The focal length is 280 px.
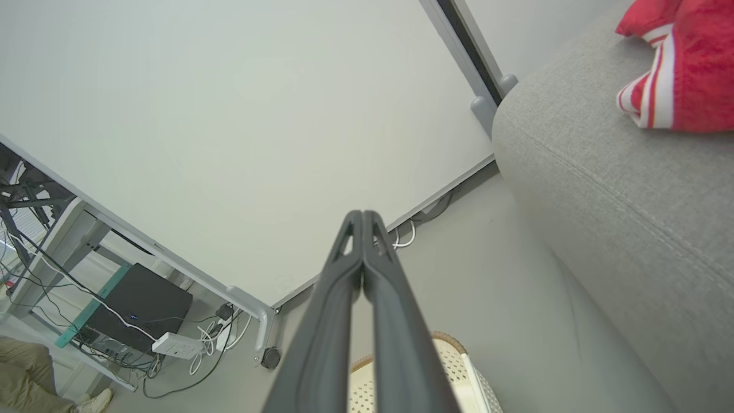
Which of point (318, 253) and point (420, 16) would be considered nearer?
point (420, 16)

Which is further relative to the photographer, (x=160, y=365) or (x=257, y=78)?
(x=160, y=365)

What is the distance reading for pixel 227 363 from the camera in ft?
3.711

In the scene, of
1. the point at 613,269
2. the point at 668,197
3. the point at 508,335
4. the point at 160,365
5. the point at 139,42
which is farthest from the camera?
the point at 160,365

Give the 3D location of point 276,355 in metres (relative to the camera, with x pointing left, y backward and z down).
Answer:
(0.288, -0.910, 0.492)

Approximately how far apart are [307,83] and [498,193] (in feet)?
1.870

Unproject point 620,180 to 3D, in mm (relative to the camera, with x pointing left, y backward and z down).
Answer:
(-200, -211, -19)

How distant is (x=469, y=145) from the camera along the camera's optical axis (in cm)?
74.6

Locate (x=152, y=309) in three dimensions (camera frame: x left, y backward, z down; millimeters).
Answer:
(1390, -1806, 688)

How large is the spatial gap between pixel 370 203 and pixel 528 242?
41.0 cm

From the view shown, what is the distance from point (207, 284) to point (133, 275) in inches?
54.51

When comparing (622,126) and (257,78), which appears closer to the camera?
(622,126)

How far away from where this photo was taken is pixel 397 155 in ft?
2.448

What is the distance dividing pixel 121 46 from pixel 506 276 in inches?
37.83

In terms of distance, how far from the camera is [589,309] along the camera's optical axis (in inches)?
18.00

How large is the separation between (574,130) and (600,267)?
5.15 inches

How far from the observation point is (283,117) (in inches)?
26.61

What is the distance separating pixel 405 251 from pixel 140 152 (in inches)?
30.14

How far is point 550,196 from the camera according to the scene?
294mm

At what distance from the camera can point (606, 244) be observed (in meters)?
0.224

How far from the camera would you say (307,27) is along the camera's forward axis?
0.581m

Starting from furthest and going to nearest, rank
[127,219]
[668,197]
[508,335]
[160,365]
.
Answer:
[160,365] > [127,219] > [508,335] > [668,197]

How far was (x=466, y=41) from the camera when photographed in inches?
24.40
